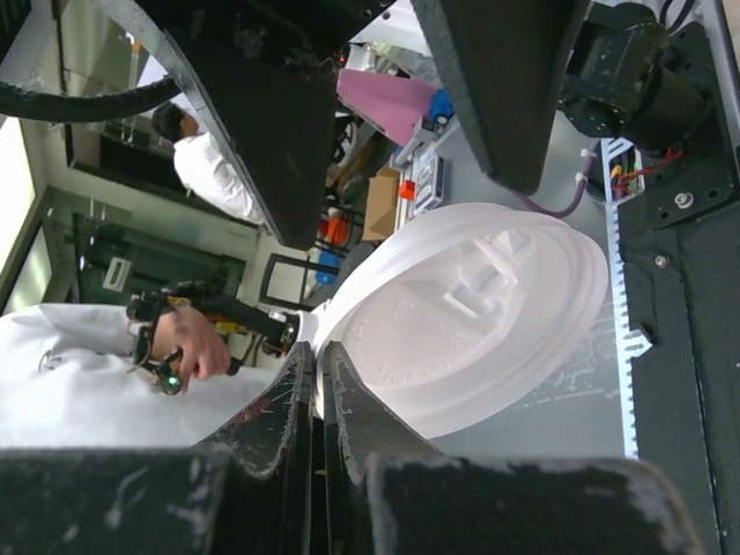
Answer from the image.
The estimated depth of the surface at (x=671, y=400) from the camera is 40.3cm.
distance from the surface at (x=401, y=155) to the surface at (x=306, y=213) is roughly 86.5cm
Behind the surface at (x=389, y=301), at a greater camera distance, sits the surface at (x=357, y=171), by 337.5cm.
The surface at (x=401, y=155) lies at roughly 100.3cm from the camera.
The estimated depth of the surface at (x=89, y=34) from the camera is 456.7cm.
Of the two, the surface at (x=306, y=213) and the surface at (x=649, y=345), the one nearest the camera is the surface at (x=306, y=213).
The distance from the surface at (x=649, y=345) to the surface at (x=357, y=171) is 322.0cm.
